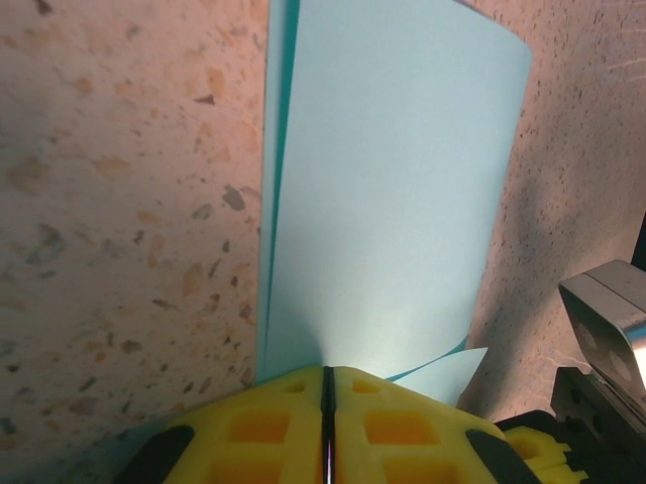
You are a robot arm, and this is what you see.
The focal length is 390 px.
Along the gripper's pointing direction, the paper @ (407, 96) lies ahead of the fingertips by 3.0 cm.
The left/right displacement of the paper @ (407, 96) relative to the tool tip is 1.8 cm to the right.
